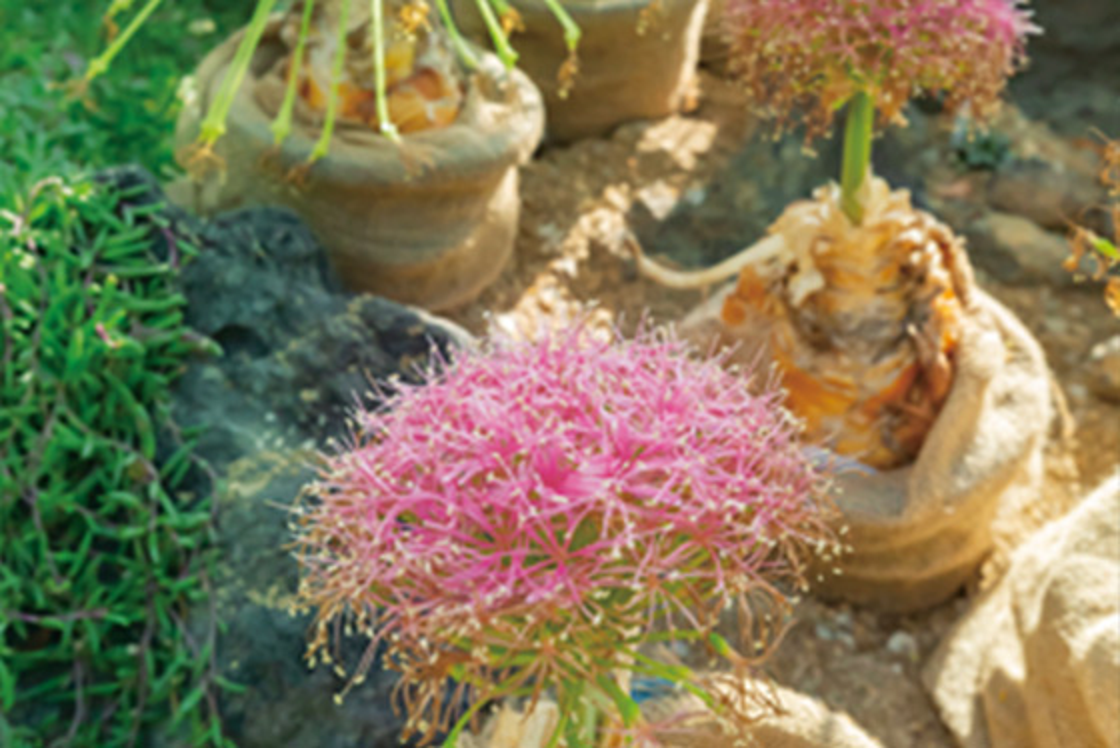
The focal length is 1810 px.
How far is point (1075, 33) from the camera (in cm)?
212.2
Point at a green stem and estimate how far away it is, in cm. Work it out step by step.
Pixel: (857, 155)
Endpoints: (853, 223), (863, 93)
Size in the image = √((863 - 853)² + (223 - 93)²) = 130 px
Actual size ≈ 10.1 cm
Distance = focal length × actual size / size in the image = 1810 × 10.1 / 130 = 140.6 cm
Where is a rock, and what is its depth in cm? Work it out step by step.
Pixel: (1017, 251)
Endpoints: (965, 231), (1073, 279)
Size in the image = √((1073 - 965)² + (279 - 231)²) = 118 px
Actual size ≈ 12.5 cm
Distance = focal length × actual size / size in the image = 1810 × 12.5 / 118 = 191.7 cm
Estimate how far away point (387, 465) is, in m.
0.989
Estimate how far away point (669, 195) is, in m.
1.897
